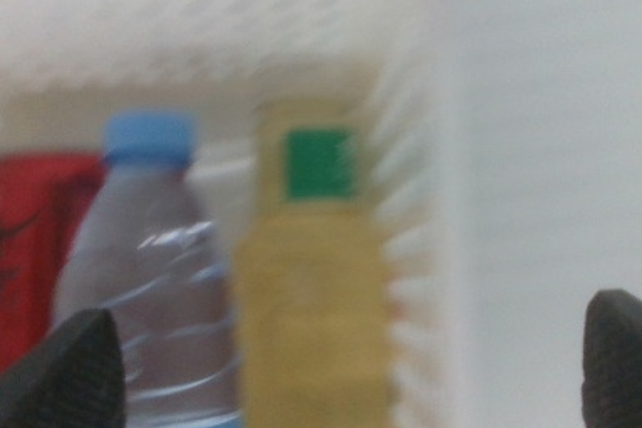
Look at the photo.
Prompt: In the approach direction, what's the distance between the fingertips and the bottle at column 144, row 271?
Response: Around 10.3 cm to go.

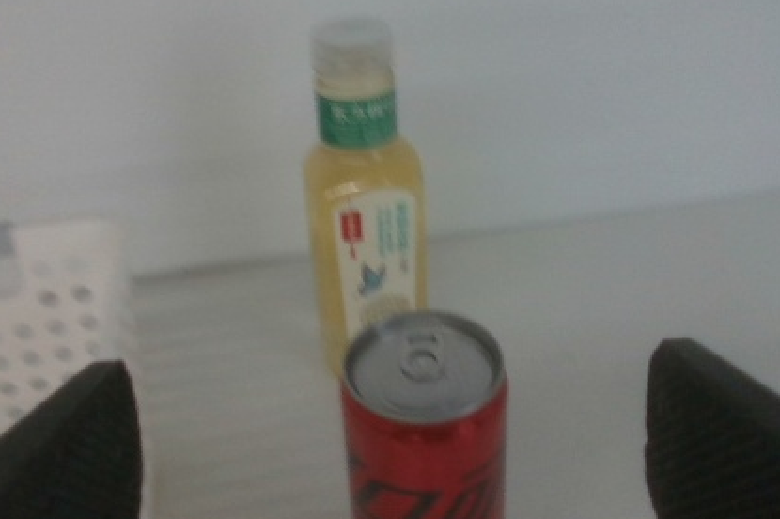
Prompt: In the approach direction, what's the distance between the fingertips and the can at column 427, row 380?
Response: Around 14.2 cm to go.

